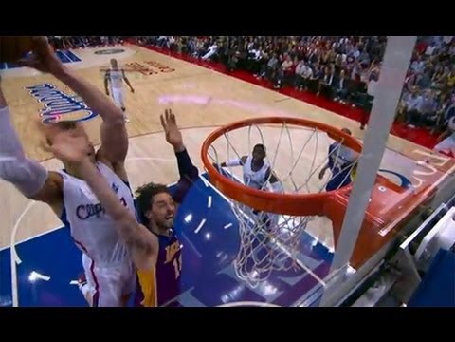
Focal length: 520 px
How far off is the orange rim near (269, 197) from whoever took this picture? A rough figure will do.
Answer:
The orange rim near (269, 197) sits about 5 ft away.
